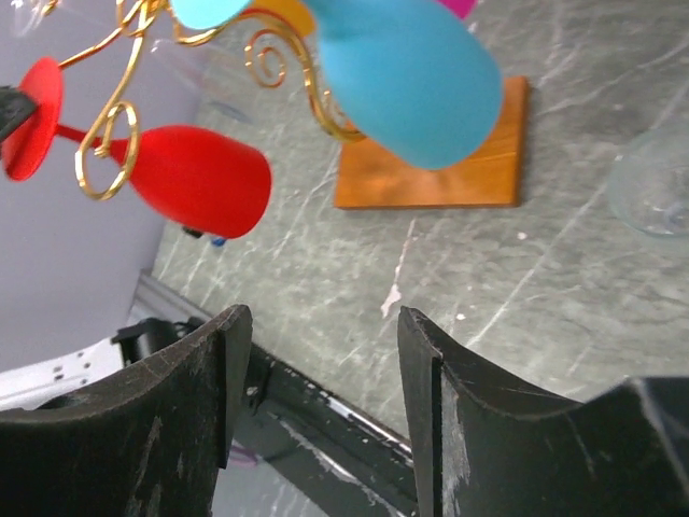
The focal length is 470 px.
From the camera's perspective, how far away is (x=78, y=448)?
0.171 ft

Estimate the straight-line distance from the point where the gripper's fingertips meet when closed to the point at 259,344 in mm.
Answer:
497

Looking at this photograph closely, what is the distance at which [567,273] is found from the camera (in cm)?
39.4

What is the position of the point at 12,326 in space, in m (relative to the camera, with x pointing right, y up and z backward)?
(-0.530, -0.109, -0.736)

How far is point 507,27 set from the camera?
462mm

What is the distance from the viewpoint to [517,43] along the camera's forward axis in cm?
45.3

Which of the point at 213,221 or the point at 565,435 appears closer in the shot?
the point at 565,435

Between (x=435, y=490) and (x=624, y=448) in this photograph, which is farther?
(x=435, y=490)

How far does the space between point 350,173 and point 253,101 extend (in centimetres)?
26.9

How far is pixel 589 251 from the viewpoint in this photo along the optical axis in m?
0.385

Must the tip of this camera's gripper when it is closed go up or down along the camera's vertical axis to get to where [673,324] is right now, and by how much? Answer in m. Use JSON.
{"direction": "down", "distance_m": 0.031}

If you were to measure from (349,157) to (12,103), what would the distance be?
34.0cm

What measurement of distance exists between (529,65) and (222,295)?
49.7cm

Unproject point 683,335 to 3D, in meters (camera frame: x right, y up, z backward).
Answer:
(0.246, -0.056, -0.338)

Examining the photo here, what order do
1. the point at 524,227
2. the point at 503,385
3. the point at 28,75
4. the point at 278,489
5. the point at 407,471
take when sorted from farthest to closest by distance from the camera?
the point at 278,489 → the point at 407,471 → the point at 524,227 → the point at 28,75 → the point at 503,385

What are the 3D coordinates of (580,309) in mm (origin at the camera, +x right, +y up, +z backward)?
(194, -42, -383)

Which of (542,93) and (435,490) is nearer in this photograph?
(435,490)

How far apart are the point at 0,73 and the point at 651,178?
77.7 cm

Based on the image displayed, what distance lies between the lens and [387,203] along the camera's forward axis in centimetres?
50.0

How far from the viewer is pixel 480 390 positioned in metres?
0.077

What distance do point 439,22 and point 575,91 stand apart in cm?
25.1

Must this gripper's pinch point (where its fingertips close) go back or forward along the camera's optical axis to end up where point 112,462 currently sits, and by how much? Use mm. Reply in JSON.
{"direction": "back", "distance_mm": 89}

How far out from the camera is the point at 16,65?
637 millimetres

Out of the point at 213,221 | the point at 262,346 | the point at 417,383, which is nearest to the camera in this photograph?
the point at 417,383

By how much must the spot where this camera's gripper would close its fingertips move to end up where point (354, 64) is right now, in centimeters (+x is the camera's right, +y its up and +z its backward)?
(1.1, 10.9, -7.0)

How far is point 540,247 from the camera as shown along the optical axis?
1.347 feet

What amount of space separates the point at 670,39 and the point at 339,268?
375 millimetres
